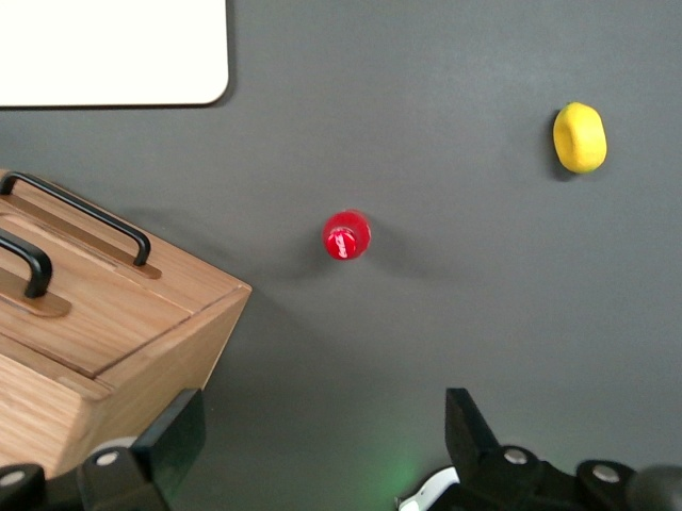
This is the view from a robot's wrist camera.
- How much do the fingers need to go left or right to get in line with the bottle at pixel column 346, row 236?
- 0.4 inches right
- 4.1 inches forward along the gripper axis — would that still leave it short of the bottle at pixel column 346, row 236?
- yes
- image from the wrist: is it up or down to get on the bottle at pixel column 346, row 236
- up
